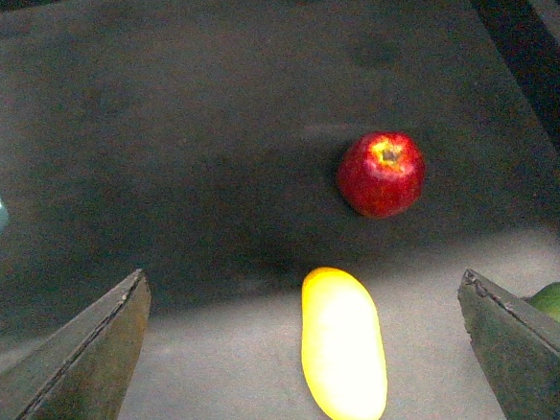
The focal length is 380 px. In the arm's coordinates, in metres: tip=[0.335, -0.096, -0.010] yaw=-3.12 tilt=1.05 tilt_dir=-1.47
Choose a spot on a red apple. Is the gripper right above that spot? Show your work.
Red apple: pixel (382, 173)
Where the gripper would land: (310, 364)
Gap right in the picture: about 0.064 m
Gap up in the picture: about 0.138 m
Picture right, in the arm's axes = (cos(yaw), sin(yaw)) = (cos(-3.12), sin(-3.12)) = (-1.000, -0.022)
Picture up, in the arm's axes = (-sin(yaw), cos(yaw)) = (0.022, -1.000)
Move = gap right * picture right + gap up * picture up = 0.064 * (-1.000, -0.022) + 0.138 * (0.022, -1.000) = (-0.061, -0.139) m
Target = tip + move = (0.335, -0.096) + (-0.061, -0.139) = (0.274, -0.235) m
Length of the move = sqrt((-0.061)^2 + (-0.139)^2) = 0.152 m
Lined up (within 0.02 m)? 0.152 >= 0.02, so no
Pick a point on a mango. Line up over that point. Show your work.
Mango: pixel (343, 343)
Where the gripper would land: (310, 364)
Gap right in the picture: about 0.025 m
Gap up in the picture: about 0.012 m
Picture right, in the arm's axes = (cos(yaw), sin(yaw)) = (cos(-3.12), sin(-3.12)) = (-1.000, -0.022)
Picture up, in the arm's axes = (-sin(yaw), cos(yaw)) = (0.022, -1.000)
Move = gap right * picture right + gap up * picture up = 0.025 * (-1.000, -0.022) + 0.012 * (0.022, -1.000) = (-0.025, -0.013) m
Target = tip + move = (0.335, -0.096) + (-0.025, -0.013) = (0.310, -0.109) m
Length of the move = sqrt((-0.025)^2 + (-0.013)^2) = 0.028 m
Lined up before moving (within 0.02 m)? 0.028 >= 0.02, so no
